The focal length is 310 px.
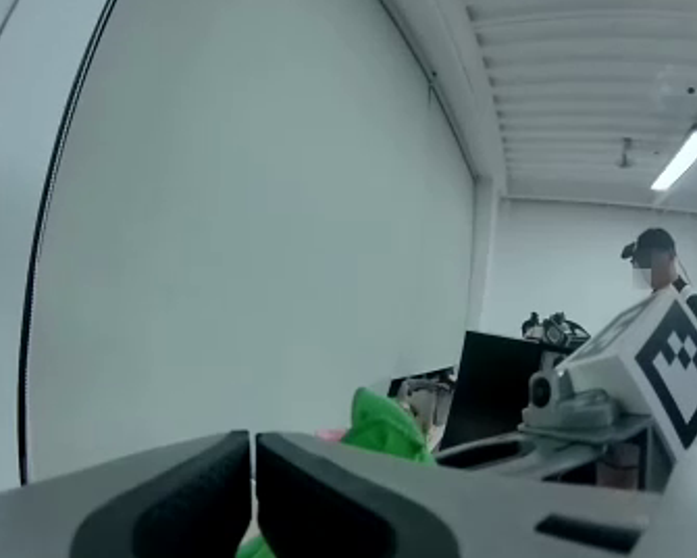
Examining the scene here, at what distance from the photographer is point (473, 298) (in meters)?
3.63

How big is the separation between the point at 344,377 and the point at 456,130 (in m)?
2.53

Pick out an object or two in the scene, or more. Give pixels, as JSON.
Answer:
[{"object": "green towel", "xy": [383, 423]}]

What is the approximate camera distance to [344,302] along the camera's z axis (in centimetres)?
122.5

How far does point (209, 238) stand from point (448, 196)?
91.50 inches

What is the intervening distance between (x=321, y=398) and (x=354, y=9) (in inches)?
64.55

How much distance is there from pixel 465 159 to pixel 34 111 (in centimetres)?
358.0

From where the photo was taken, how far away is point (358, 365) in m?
1.42

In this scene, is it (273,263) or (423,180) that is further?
(423,180)

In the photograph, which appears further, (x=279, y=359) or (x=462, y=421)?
(x=462, y=421)

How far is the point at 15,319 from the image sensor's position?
19.6 cm

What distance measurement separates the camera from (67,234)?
1.230ft

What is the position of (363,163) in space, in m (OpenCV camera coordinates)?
(0.071, -0.468, 1.264)

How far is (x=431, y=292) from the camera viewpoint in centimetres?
232.7

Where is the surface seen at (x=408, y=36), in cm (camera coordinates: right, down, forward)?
(44.2, -144.2, 167.8)

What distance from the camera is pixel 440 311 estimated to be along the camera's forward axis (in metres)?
2.61

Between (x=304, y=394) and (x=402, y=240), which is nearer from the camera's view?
(x=304, y=394)

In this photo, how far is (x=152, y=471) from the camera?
0.07 m
